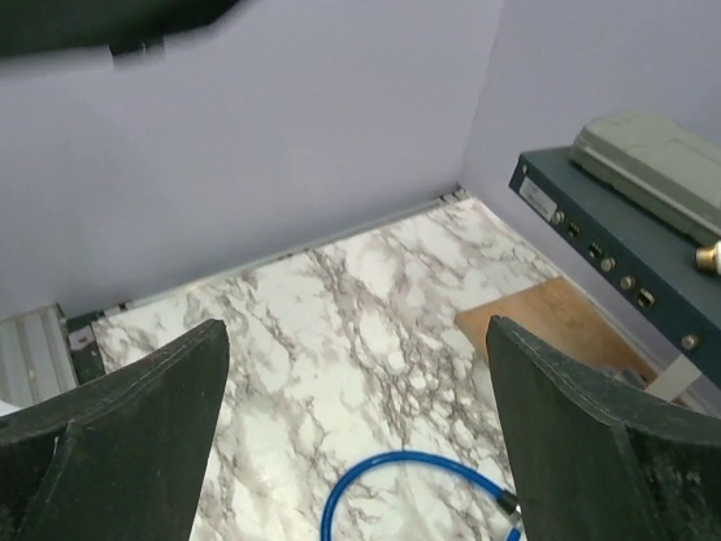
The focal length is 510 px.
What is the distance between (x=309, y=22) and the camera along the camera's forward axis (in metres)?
0.652

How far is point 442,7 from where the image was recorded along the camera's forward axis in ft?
2.441

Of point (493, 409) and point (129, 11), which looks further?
point (493, 409)

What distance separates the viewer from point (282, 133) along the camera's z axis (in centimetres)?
74.5

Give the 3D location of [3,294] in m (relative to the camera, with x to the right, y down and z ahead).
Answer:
(-0.472, 0.032, 0.683)

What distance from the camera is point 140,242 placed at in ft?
2.434

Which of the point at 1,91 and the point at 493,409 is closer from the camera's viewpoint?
the point at 1,91

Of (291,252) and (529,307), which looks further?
(291,252)

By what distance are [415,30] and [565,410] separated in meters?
0.764

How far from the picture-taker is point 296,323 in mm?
755

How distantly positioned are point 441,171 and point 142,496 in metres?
0.958

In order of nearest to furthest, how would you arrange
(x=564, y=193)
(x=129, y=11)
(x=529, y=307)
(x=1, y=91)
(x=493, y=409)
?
1. (x=129, y=11)
2. (x=564, y=193)
3. (x=1, y=91)
4. (x=493, y=409)
5. (x=529, y=307)

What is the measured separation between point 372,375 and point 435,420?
105 mm

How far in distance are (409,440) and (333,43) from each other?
53.4 centimetres

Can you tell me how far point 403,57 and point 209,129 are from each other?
312 mm

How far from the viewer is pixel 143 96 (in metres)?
0.605

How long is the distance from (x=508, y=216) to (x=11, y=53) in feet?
3.035

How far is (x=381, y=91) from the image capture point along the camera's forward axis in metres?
0.789

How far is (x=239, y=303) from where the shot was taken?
0.771m

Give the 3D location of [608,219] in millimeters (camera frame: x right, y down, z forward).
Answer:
(229, -47, 461)

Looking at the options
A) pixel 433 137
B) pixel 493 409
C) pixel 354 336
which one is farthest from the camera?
pixel 433 137

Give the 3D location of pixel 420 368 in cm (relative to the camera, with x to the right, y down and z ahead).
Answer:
(8.4, 13.8, 72.0)

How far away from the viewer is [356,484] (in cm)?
60.1
